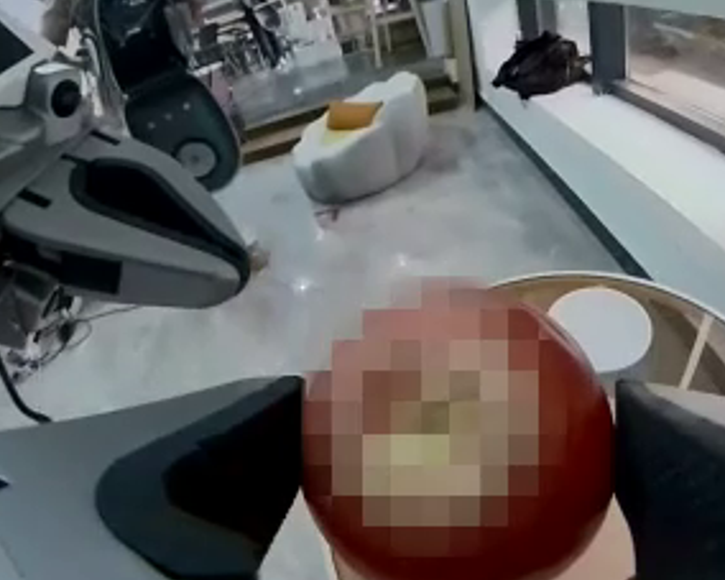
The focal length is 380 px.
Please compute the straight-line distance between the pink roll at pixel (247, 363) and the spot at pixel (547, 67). pink roll not found
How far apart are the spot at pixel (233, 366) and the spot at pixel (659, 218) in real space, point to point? around 1474 mm
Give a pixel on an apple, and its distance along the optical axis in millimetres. (453, 443), 69 mm
